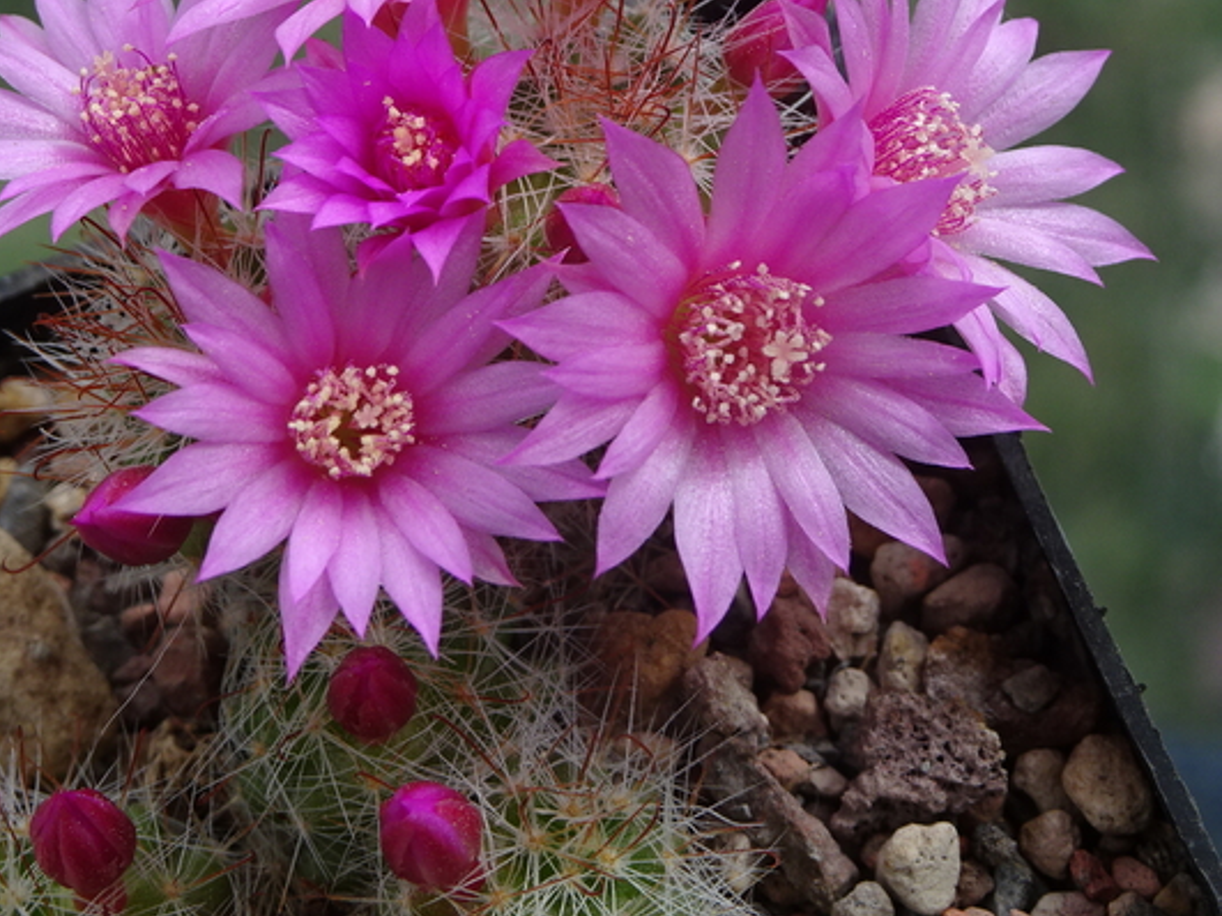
Out of the magenta flower at (758, 360) and the red lava rock at (919, 765), closest to the camera is the magenta flower.
In camera coordinates, the flower center at (749, 344) has a depth of 11.7cm.
Given the point at (146, 700) and the pink flower bud at (127, 525), the farther one from the lens is the point at (146, 700).
Comparing how far the point at (475, 420) and the point at (790, 647) are from the camera, the farther is the point at (790, 647).
From the lens, the point at (410, 486) is about 11.8cm away.
